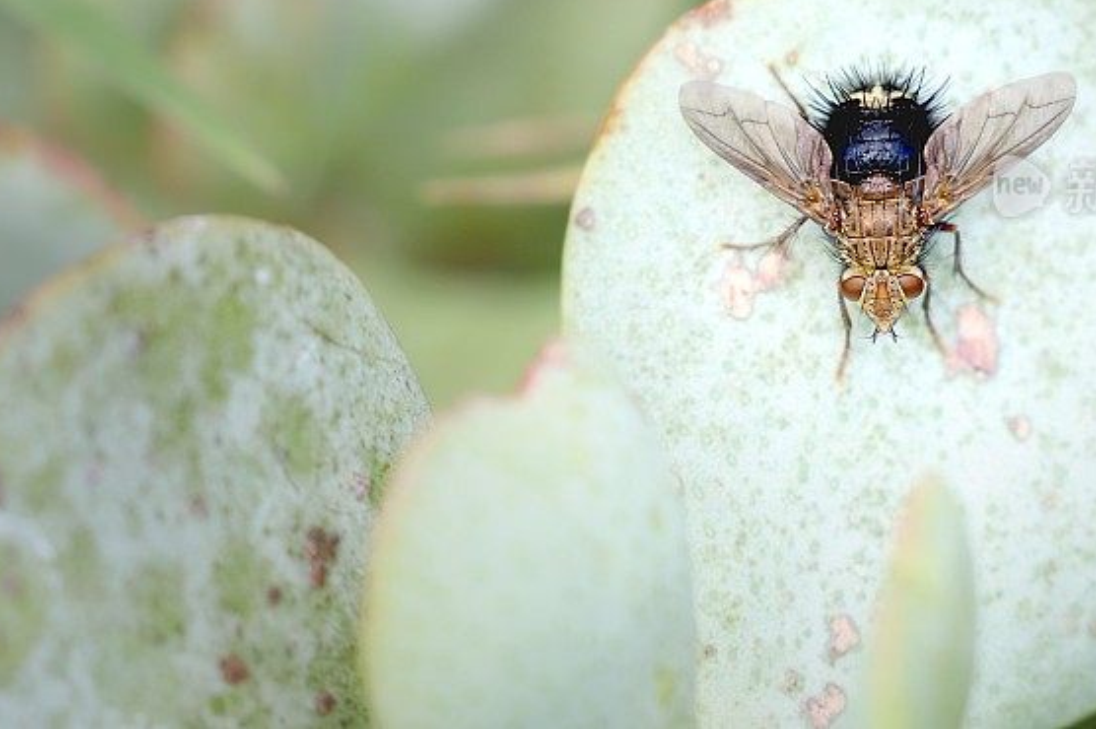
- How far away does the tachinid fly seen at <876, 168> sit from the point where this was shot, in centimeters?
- That's 11.6 cm.
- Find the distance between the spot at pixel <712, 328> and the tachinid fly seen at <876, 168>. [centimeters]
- Just about 1.7 cm.
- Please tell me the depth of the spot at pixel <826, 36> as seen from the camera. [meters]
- Somewhere near 0.102 m.
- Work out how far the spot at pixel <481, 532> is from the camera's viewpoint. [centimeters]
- Roughly 8.9 cm from the viewpoint.
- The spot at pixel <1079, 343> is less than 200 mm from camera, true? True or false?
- True
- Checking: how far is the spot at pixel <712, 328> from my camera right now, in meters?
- That's 0.102 m.
